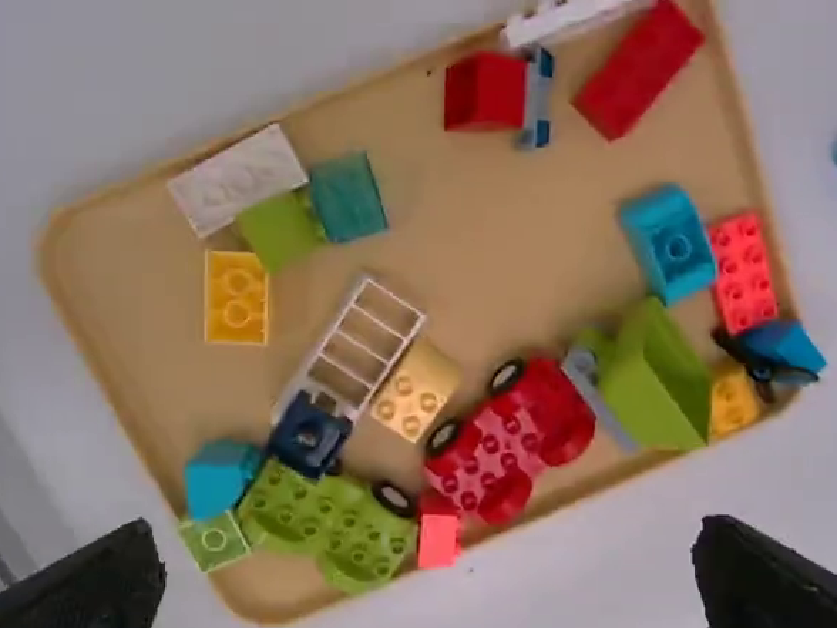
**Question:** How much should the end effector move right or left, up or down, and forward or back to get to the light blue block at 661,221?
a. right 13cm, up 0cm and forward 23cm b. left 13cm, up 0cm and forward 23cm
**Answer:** a. right 13cm, up 0cm and forward 23cm

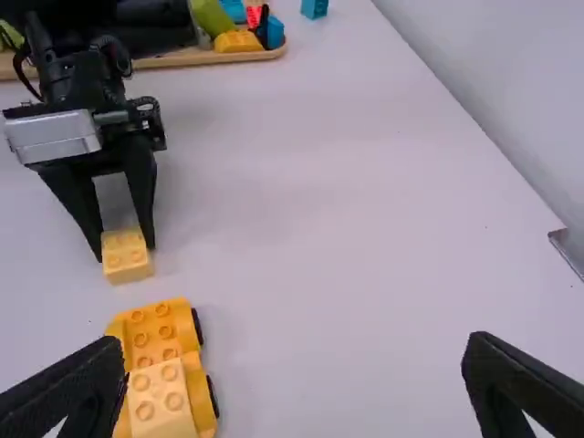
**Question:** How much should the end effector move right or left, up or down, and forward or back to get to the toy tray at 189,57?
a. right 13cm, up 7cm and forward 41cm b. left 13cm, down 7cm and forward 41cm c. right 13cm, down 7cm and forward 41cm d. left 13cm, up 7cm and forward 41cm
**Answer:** d. left 13cm, up 7cm and forward 41cm

